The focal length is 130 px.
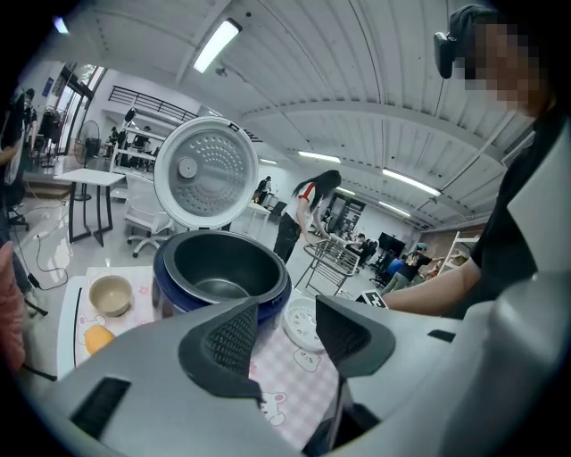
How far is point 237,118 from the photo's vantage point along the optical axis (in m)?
2.906

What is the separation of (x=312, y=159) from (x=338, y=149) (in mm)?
1184

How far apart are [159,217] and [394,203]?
5.918 metres

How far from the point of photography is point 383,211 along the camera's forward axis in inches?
170.15

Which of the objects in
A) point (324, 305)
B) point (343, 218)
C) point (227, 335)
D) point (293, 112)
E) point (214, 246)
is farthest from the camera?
point (343, 218)

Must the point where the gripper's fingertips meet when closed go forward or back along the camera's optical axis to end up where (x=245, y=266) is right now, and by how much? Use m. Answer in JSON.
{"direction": "forward", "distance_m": 0.247}

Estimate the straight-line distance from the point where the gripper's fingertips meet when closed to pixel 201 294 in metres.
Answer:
0.124

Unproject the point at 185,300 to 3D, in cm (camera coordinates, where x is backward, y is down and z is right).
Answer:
(-13.6, 8.7, -12.5)

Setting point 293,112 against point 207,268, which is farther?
point 293,112

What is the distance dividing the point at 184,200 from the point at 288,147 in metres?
4.800

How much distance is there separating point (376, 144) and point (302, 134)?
72.58 inches

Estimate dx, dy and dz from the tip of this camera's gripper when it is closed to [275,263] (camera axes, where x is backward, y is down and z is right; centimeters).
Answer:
(-20.3, 2.4, -3.0)

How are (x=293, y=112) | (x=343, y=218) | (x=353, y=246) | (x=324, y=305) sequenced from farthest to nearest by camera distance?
(x=343, y=218)
(x=353, y=246)
(x=293, y=112)
(x=324, y=305)

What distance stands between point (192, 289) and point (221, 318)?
126 millimetres

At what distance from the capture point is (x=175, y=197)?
0.775 feet

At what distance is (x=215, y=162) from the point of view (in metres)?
0.277

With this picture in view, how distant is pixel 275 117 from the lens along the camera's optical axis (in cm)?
257.6

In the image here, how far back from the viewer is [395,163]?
2336mm

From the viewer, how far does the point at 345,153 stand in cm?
309.9

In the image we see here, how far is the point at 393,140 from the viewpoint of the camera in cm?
173.1

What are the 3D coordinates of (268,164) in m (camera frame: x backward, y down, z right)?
(-4.755, -2.497, -0.617)

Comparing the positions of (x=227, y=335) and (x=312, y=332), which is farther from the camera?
(x=312, y=332)

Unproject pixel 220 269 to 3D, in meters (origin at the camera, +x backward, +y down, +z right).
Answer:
(-0.344, 0.105, -0.175)

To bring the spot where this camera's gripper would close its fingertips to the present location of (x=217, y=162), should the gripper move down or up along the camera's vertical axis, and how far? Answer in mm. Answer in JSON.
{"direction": "up", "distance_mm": 217}

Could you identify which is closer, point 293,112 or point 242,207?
point 242,207

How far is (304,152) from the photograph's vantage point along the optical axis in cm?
324.9

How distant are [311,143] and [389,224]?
391.2 centimetres
